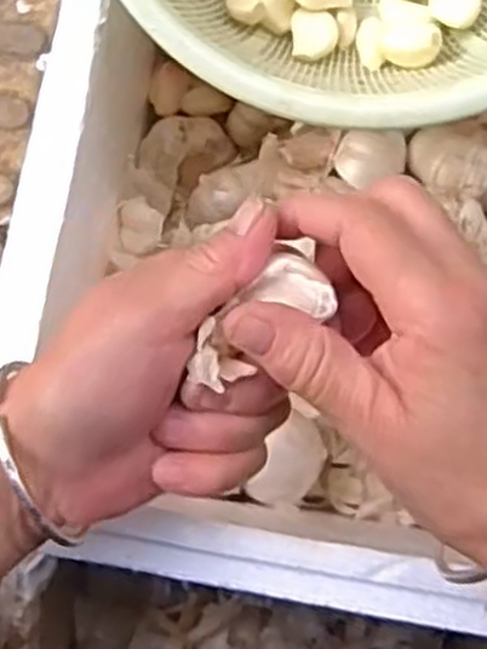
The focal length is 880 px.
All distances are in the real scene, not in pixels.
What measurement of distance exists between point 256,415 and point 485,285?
83 mm

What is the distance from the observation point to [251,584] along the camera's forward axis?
0.356m

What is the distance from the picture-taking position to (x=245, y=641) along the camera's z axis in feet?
1.968

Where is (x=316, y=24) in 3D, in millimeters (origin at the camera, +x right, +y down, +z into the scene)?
(36, -147, 417)

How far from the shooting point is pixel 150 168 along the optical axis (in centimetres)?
48.1

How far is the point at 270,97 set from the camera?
1.172ft

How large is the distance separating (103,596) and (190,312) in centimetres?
40.2

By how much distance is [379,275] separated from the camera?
268 mm

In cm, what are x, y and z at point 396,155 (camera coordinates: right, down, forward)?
(7.7, -8.7, 44.3)

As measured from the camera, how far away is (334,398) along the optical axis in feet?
0.883

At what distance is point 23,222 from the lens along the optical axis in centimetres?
37.4

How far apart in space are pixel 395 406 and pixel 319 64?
0.707ft

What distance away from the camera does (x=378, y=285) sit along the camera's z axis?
270 millimetres

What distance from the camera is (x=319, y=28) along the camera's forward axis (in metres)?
0.417

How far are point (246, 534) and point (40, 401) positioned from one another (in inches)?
4.46

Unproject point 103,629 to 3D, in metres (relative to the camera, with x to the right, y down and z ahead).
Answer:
(-0.095, 0.200, 0.624)
